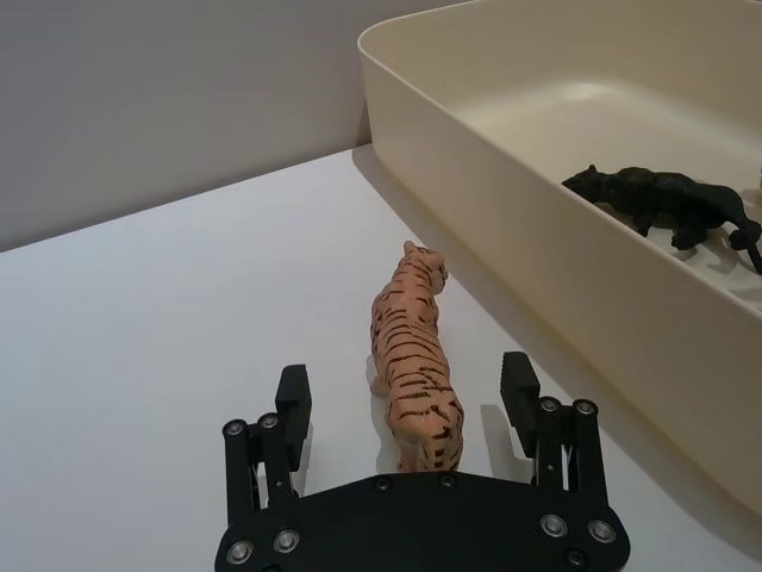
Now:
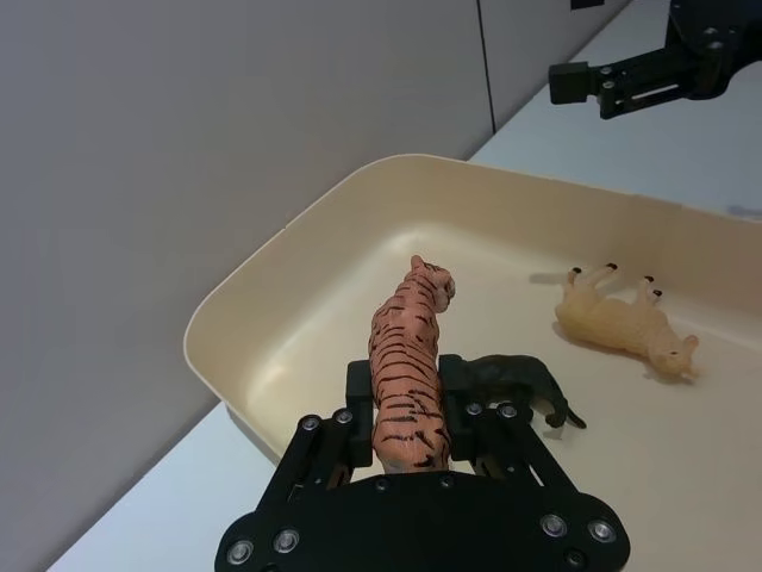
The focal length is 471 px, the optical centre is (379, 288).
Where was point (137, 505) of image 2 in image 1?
[248, 192]
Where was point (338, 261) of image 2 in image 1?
[518, 77]
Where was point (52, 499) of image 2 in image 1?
[177, 148]
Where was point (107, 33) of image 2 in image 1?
out of view
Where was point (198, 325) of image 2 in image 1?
[382, 35]
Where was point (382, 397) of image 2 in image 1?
moved
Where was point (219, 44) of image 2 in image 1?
out of view
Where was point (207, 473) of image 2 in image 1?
[325, 193]
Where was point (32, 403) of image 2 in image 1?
[209, 22]
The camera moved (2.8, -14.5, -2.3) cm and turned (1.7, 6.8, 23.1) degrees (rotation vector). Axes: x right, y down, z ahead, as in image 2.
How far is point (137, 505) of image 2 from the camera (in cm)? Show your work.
In image 1: (248, 192)
Lens distortion: small
With the camera's turn undone = (248, 192) rotated by (-1.7, -6.8, -23.1) degrees = (161, 275)
Shift in y = 275 - 505 = -230 px
Pixels from centre = 275 - 288 = -13 px
Depth = (focal length · move down - pixels from centre · move ahead) / shift = (471 · (-14.5) - (-13) · (-2.3)) / (-230) = (-6829.5 - 29.9) / (-230) = -6859.4 / (-230) = 29.8 cm
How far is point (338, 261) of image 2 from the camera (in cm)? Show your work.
In image 1: (518, 77)
Lens distortion: small
With the camera's turn undone = (518, 77) rotated by (-1.7, -6.8, -23.1) degrees = (372, 71)
Shift in y = 71 - 261 = -190 px
Pixels from centre = 71 - 288 = -217 px
Depth = (focal length · move down - pixels from centre · move ahead) / shift = (471 · (-14.5) - (-217) · (-2.3)) / (-190) = (-6829.5 - 499.1) / (-190) = -7328.6 / (-190) = 38.6 cm
